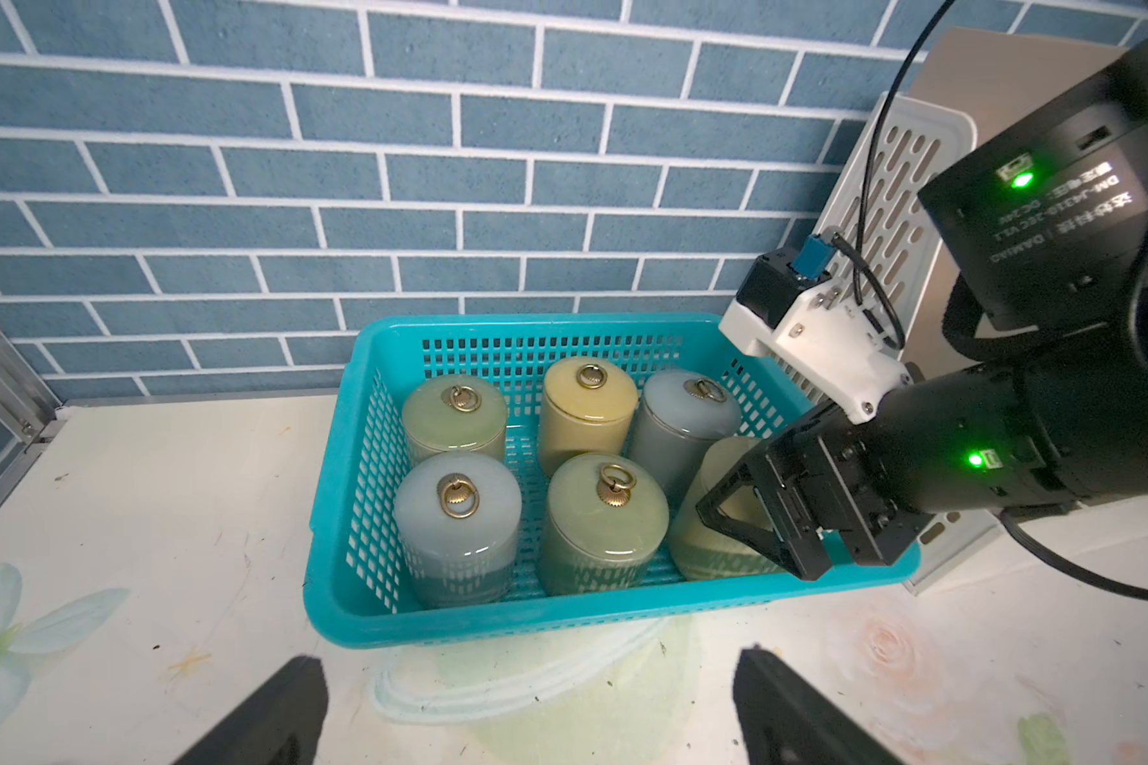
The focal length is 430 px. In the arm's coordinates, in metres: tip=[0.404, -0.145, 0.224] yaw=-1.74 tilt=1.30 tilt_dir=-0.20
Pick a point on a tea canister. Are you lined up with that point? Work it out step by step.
Tea canister: at (459, 494)
Going straight down, the gripper lands: below the image
Gap right in the image ~ -0.031 m
Gap up in the image ~ 0.130 m
Image right, in the arm's axes = (cos(yaw), sin(yaw)) = (cos(-1.74), sin(-1.74)) = (-0.168, -0.986)
Image up, in the arm's axes = (-sin(yaw), cos(yaw)) = (0.986, -0.168)
Move = gap right * image right + gap up * image up = -0.031 * (-0.168, -0.986) + 0.130 * (0.986, -0.168) = (0.133, 0.009) m
Goal = tip + move = (0.404, -0.145) + (0.133, 0.009) = (0.537, -0.136) m
Length of the move = sqrt(0.133**2 + 0.009**2) = 0.133 m
Lined up (within 0.02 m)? 0.133 >= 0.02, so no
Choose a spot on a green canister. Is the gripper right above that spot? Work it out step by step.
Green canister: at (455, 414)
Going straight down, the gripper lands: below the image
Gap right in the image ~ -0.042 m
Gap up in the image ~ 0.200 m
Image right, in the arm's axes = (cos(yaw), sin(yaw)) = (cos(-1.74), sin(-1.74)) = (-0.168, -0.986)
Image up, in the arm's axes = (-sin(yaw), cos(yaw)) = (0.986, -0.168)
Move = gap right * image right + gap up * image up = -0.042 * (-0.168, -0.986) + 0.200 * (0.986, -0.168) = (0.204, 0.008) m
Goal = tip + move = (0.404, -0.145) + (0.204, 0.008) = (0.608, -0.137) m
Length of the move = sqrt(0.204**2 + 0.008**2) = 0.204 m
Lined up (within 0.02 m)? 0.204 >= 0.02, so no
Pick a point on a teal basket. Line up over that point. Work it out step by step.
Teal basket: at (369, 588)
Going straight down, the gripper lands: below the image
Gap right in the image ~ -0.082 m
Gap up in the image ~ 0.092 m
Image right, in the arm's axes = (cos(yaw), sin(yaw)) = (cos(-1.74), sin(-1.74)) = (-0.168, -0.986)
Image up, in the arm's axes = (-sin(yaw), cos(yaw)) = (0.986, -0.168)
Move = gap right * image right + gap up * image up = -0.082 * (-0.168, -0.986) + 0.092 * (0.986, -0.168) = (0.104, 0.065) m
Goal = tip + move = (0.404, -0.145) + (0.104, 0.065) = (0.508, -0.080) m
Length of the move = sqrt(0.104**2 + 0.065**2) = 0.123 m
Lined up before moving (within 0.02 m)? 0.123 >= 0.02, so no
